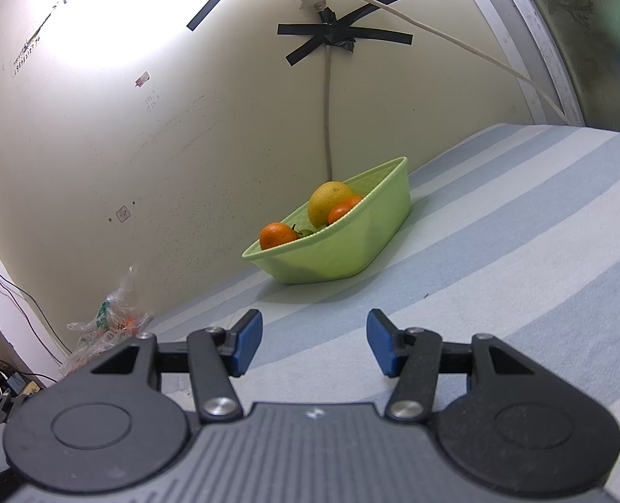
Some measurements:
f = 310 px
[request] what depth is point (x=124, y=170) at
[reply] 51.2 cm
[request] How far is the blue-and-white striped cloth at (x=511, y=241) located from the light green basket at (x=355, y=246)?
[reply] 12.8 cm
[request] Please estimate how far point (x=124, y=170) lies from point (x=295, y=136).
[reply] 33.6 cm
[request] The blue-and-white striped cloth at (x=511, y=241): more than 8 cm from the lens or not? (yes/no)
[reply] Yes
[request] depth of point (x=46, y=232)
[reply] 58.1 cm
